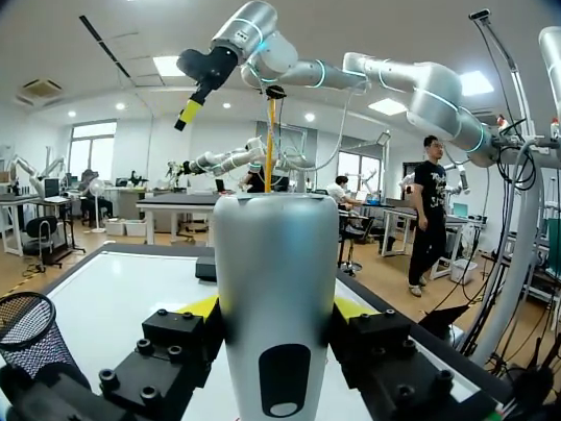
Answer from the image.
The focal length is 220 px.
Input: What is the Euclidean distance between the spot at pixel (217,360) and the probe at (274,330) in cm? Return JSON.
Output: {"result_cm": 19}
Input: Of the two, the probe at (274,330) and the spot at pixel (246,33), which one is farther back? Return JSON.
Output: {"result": "spot at pixel (246,33)"}
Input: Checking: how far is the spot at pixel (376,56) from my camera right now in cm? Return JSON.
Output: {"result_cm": 202}
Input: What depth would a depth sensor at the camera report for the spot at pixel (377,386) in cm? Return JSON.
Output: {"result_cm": 5}
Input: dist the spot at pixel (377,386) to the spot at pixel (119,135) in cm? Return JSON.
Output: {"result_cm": 609}
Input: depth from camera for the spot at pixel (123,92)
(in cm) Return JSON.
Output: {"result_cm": 276}
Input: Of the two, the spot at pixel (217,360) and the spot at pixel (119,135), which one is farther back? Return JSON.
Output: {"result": "spot at pixel (119,135)"}
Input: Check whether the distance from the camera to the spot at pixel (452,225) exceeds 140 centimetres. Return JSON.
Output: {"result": true}
